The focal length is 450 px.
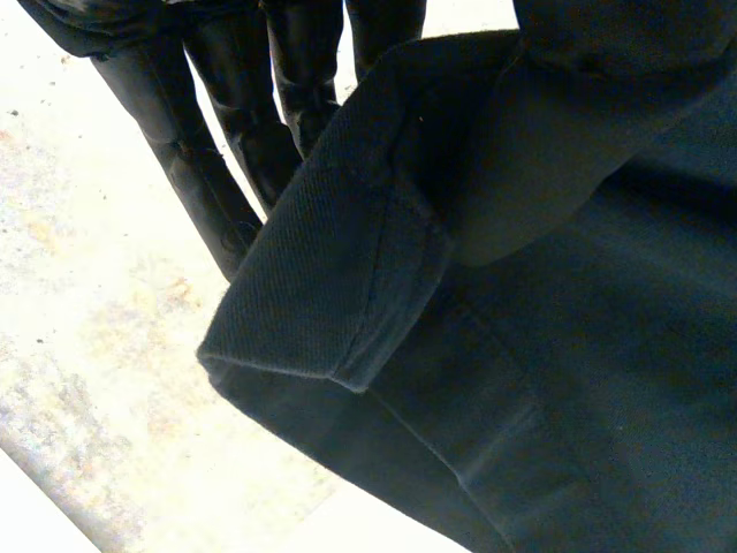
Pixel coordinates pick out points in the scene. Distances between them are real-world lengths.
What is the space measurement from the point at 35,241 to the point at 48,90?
21.6 cm

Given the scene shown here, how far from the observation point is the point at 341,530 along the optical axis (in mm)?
628

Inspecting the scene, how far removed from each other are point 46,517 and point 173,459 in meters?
0.162

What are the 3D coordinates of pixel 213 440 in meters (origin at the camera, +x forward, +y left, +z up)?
(0.689, 0.239, -0.246)

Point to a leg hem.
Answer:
(334,287)

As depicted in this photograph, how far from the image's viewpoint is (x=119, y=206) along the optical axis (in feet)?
2.162

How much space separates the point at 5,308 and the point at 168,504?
36.4cm

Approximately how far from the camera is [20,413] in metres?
0.627

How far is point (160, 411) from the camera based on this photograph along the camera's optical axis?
2.199 ft

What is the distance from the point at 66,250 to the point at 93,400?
219 millimetres

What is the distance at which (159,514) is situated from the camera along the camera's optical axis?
26.30 inches

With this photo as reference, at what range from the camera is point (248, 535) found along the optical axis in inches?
27.48

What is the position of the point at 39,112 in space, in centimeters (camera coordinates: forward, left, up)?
(63.5, 46.7, 23.8)

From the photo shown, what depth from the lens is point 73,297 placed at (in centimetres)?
64.4

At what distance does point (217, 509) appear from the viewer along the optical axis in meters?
0.688
